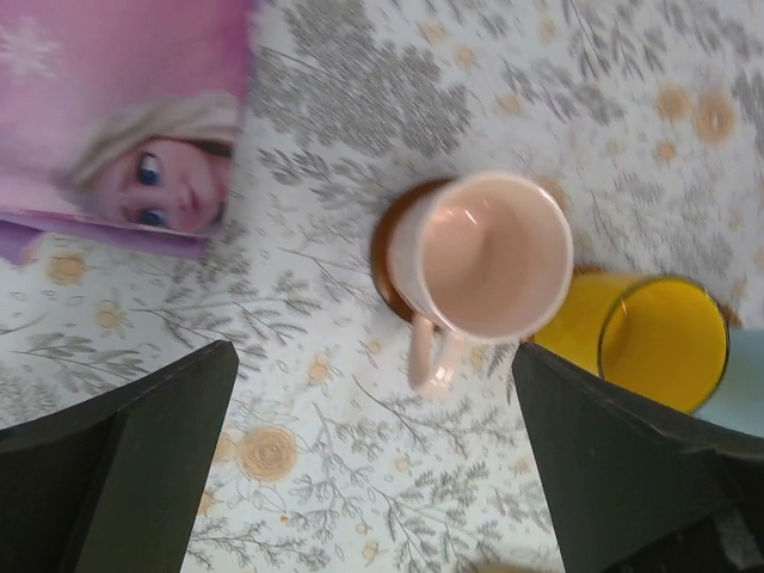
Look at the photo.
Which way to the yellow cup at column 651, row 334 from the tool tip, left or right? right
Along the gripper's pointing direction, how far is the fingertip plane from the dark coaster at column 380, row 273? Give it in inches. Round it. 5 in
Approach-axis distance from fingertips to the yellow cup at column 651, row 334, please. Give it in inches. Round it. 4 in
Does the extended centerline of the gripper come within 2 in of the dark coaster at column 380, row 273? no
